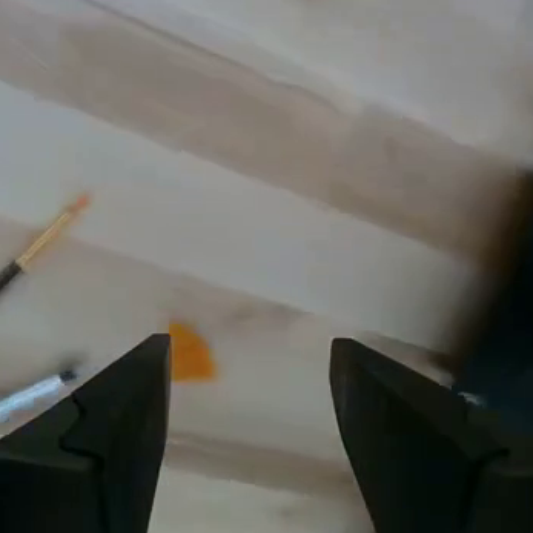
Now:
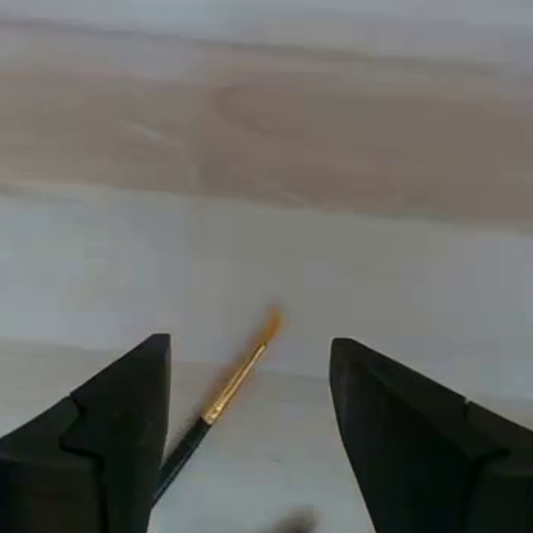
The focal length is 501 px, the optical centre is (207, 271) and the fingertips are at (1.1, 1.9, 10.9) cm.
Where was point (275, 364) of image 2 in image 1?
[76, 233]
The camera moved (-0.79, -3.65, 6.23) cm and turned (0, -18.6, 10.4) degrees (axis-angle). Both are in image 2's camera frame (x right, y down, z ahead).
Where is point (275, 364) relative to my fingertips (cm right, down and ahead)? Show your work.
Match in image 1: (76, 233)
Lens distortion: small
With the camera's turn undone = (76, 233) rotated by (0, 18.6, -10.4) degrees = (236, 243)
Shift in y = 243 - 364 = -121 px
Pixels from centre = 243 - 271 = -28 px
Depth = (focal length * move down - pixels from centre * move ahead) / shift = (501 * (-3.65) - (-28) * 6.23) / (-121) = (-1828.65 - (-174.44)) / (-121) = -1654.21 / (-121) = 13.7 cm
Right of the camera = (x - centre x) * depth / focal length = (275 - 207) * 13.7 / 501 = 1.9 cm
Down from the camera = (y - centre y) * depth / focal length = (364 - 271) * 13.7 / 501 = 2.5 cm
From the fingertips = (right, down, depth) - fingertips = (1.9, 2.5, 13.7) - (1.1, 1.9, 10.9) = (0.8, 0.6, 2.8) cm
Between the fingers? no
